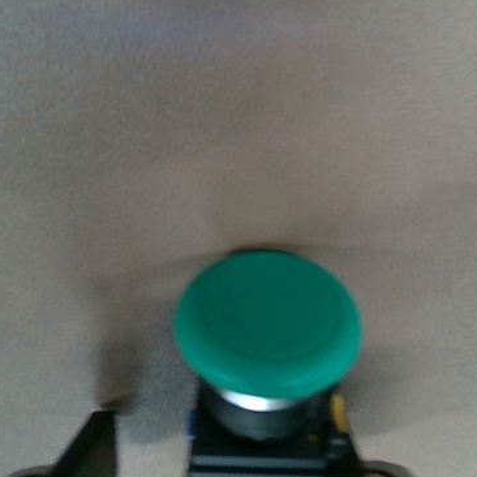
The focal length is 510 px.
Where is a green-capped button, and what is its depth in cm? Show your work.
Location: (266, 321)
Edge pixels: (175, 325), (360, 325)
Size in the image = 360 - 175 = 185 px
Physical size ~ 3.9 cm
Depth = focal length * physical size / size in the image = 510 * 3.9 / 185 = 10.8 cm
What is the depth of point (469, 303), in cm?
13.0
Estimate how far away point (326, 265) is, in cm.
12.3
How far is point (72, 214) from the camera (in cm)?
11.4
